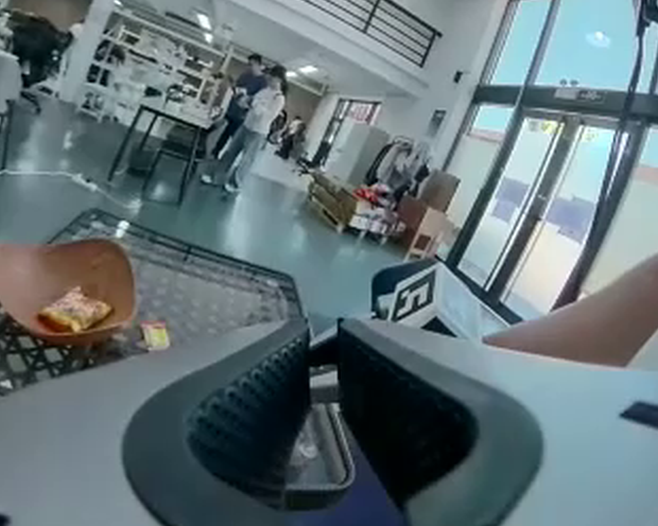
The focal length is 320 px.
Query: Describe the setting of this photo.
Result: It is a spacious indoor workshop or office area with a shiny greenish floor.
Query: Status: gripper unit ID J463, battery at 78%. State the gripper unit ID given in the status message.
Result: The gripper unit ID is J463.
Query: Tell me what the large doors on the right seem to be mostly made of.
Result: Mostly glass, with dark frames.
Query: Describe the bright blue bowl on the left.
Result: The bowl is brown, not blue.
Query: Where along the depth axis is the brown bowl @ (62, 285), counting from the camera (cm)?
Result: 49 cm
